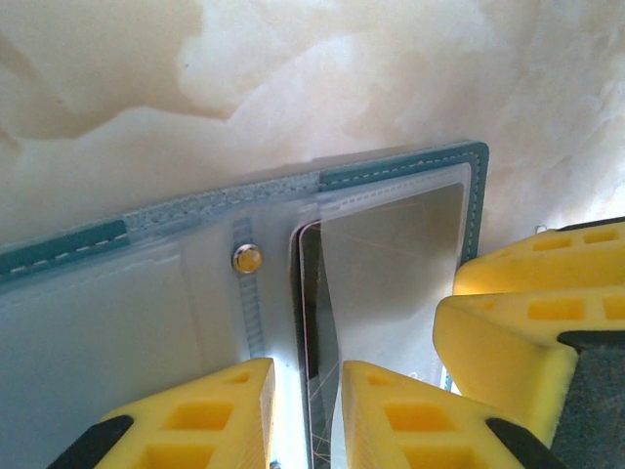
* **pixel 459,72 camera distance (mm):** 101
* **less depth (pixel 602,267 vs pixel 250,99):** pixel 250,99
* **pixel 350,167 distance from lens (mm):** 93
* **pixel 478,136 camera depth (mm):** 113
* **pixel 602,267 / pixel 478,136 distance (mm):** 48
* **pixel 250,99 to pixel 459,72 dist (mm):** 59
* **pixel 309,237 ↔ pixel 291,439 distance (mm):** 60
